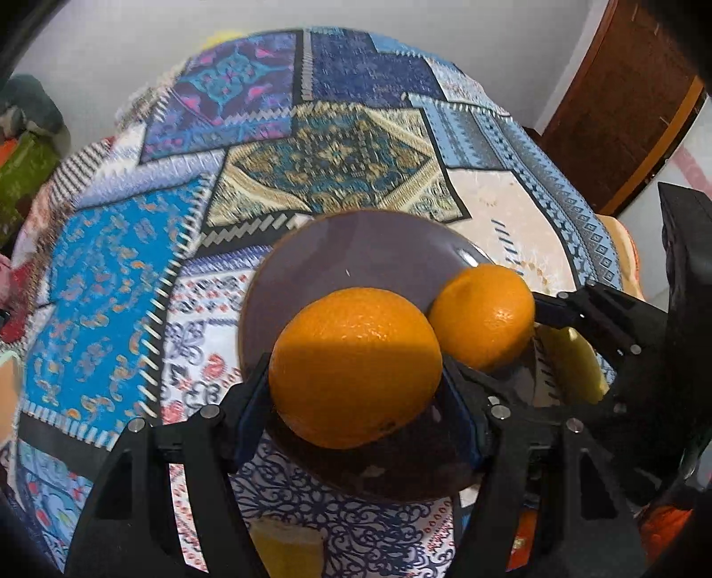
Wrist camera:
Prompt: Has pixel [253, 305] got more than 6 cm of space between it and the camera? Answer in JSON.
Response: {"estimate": true}

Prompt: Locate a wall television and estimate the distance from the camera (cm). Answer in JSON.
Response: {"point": null, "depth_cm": null}

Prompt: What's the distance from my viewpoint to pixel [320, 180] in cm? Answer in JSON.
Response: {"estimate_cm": 23.6}

